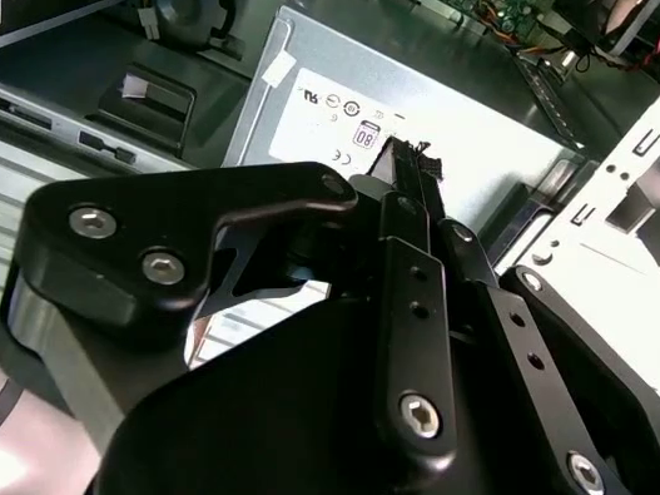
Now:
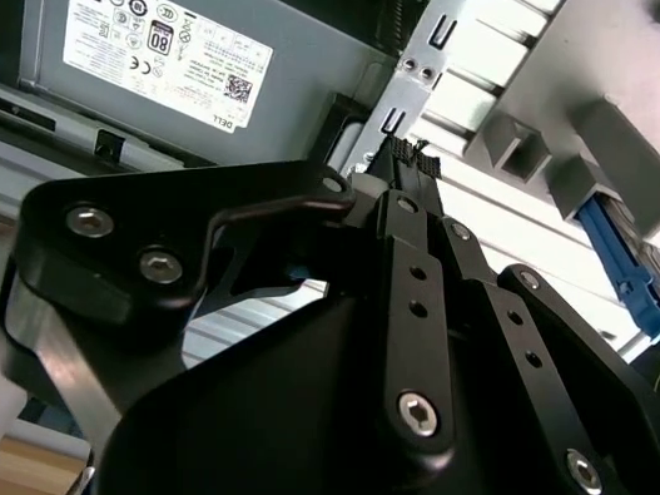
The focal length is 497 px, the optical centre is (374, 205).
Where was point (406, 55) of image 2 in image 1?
[608, 161]
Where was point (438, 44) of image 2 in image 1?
[640, 152]
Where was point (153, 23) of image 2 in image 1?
[362, 122]
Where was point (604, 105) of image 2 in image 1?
out of view
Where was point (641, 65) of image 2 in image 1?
out of view
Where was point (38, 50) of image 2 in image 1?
[246, 143]
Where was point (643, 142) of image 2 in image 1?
out of view
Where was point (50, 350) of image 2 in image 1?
on the gripper
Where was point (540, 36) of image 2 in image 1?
hidden
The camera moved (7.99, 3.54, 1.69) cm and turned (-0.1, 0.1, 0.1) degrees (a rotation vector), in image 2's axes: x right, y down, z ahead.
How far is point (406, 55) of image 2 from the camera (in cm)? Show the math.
In image 1: (608, 161)
Lens distortion: small
With the camera's turn undone = (608, 161) rotated by (0.1, -0.1, -0.1) degrees = (607, 160)
Disparity in x = 607 − 406 = 201 px
Pixels from centre = 607 − 374 = 233 px
Depth = (focal length × move right − pixels from centre × move ahead) / disparity = (497 × 7.99 − 233 × 1.69) / 201 = (3971.03 − 393.77) / 201 = 3577.26 / 201 = 17.8 cm
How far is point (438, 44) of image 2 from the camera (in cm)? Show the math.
In image 1: (640, 152)
Lens distortion: small
With the camera's turn undone = (640, 152) rotated by (0.1, -0.1, -0.1) degrees = (639, 151)
Disparity in x = 639 − 438 = 201 px
Pixels from centre = 639 − 374 = 265 px
Depth = (focal length × move right − pixels from centre × move ahead) / disparity = (497 × 7.99 − 265 × 1.69) / 201 = (3971.03 − 447.85) / 201 = 3523.18 / 201 = 17.5 cm
